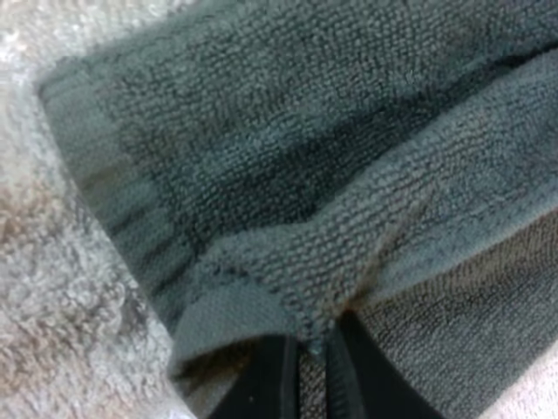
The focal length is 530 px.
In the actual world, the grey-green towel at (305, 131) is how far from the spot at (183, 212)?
2.8 cm

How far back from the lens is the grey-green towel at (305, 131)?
10.4 cm

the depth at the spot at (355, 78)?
10.7 cm

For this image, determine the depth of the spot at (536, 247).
13.8 cm

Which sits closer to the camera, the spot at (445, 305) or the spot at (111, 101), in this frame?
The spot at (111, 101)

